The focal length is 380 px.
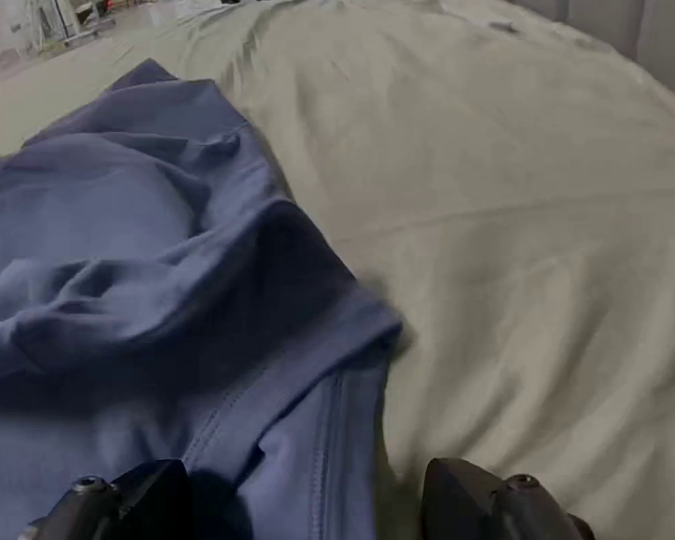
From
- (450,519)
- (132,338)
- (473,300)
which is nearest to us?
(450,519)

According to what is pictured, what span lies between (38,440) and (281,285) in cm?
10.5

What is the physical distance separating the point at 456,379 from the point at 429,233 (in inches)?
2.50

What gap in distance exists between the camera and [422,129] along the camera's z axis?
210 mm

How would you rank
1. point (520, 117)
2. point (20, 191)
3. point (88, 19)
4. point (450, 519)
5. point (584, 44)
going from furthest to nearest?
point (88, 19) > point (584, 44) > point (520, 117) > point (20, 191) > point (450, 519)

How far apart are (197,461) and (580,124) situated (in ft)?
1.02

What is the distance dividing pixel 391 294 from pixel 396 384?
0.03m

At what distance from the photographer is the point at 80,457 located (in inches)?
3.77

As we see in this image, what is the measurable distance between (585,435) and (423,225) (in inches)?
3.93

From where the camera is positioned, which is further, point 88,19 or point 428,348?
point 88,19

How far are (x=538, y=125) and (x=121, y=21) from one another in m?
4.71

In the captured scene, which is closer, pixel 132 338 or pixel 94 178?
pixel 132 338

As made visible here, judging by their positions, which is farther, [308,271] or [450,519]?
[308,271]

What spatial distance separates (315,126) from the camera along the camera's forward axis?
0.21 meters

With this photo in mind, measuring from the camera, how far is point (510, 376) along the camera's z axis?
11.1 cm

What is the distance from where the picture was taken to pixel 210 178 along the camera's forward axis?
0.18 metres

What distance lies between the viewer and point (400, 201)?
0.17 m

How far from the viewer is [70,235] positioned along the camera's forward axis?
154mm

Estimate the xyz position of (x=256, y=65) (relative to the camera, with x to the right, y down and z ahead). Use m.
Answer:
(-0.063, -0.170, 0.285)

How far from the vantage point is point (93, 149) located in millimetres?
183

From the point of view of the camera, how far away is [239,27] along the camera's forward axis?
0.39 m

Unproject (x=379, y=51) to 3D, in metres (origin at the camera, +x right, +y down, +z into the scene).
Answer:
(0.040, -0.194, 0.308)

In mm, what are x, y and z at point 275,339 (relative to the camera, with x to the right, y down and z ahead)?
(-20, 22, 121)
